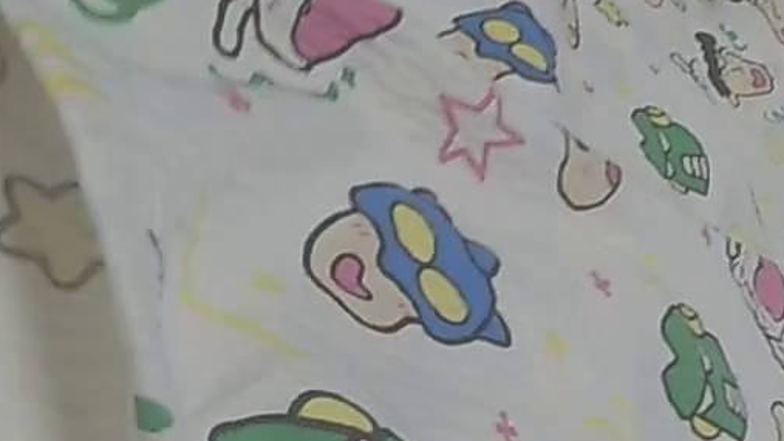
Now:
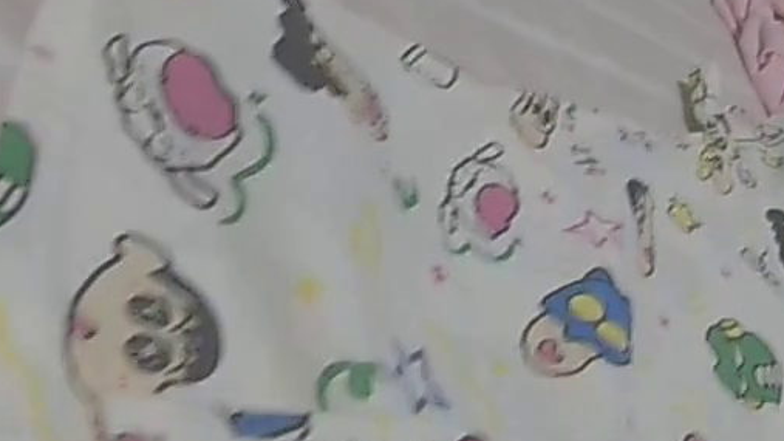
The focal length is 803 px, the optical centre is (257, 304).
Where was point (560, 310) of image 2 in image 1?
[473, 30]
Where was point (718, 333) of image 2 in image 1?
[644, 116]
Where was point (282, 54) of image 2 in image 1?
out of view
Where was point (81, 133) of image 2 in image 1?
out of view
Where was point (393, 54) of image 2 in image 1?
out of view
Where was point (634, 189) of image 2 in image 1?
out of view
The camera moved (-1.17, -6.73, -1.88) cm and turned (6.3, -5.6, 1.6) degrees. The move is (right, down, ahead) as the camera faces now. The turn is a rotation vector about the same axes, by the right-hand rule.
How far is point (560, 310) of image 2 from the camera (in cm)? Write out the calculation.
Same point in image 1: (473, 30)
Lens distortion: too large to triangulate
Estimated depth ≈ 27.5 cm
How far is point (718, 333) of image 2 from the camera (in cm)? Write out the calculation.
Same point in image 1: (644, 116)
Lens distortion: too large to triangulate
Estimated depth ≈ 33.6 cm
